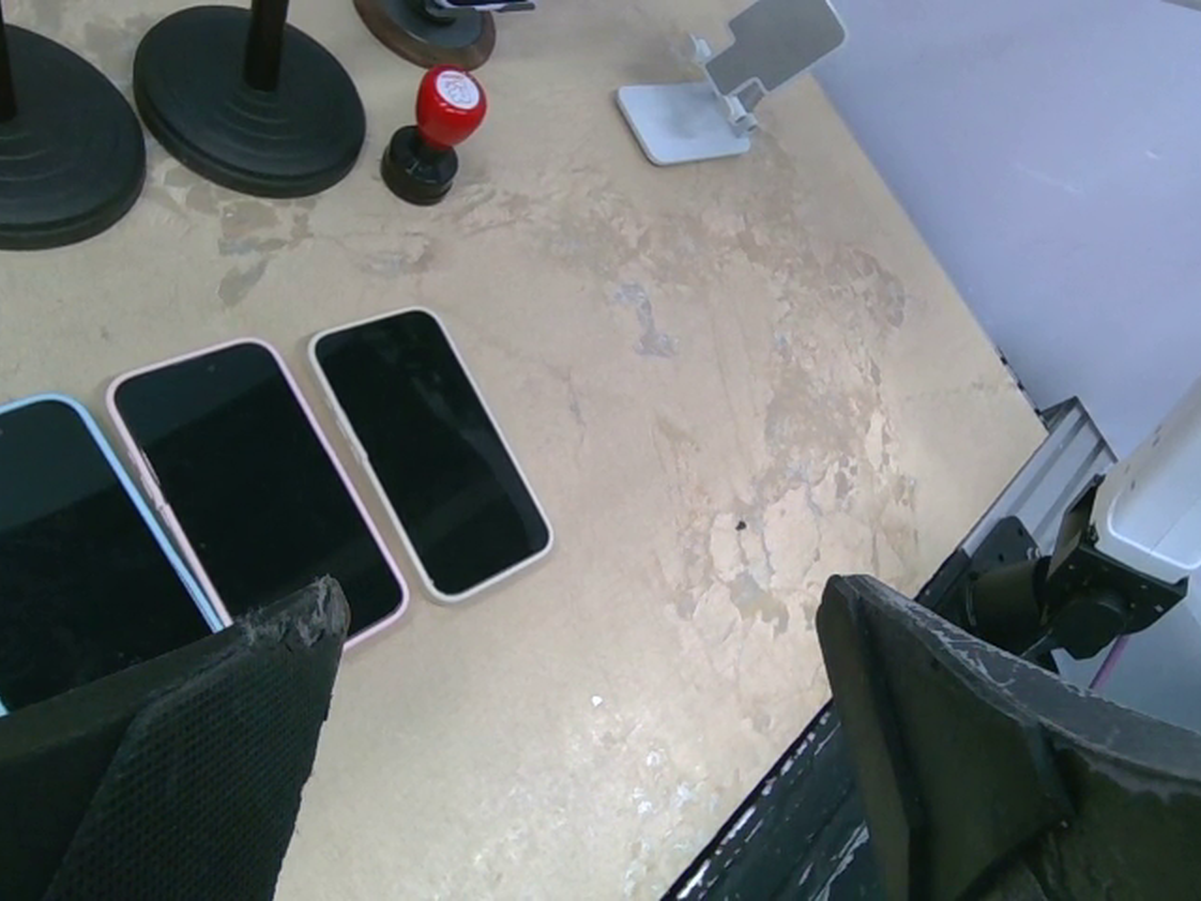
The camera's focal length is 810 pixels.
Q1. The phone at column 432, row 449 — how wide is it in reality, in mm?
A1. About 71 millimetres.

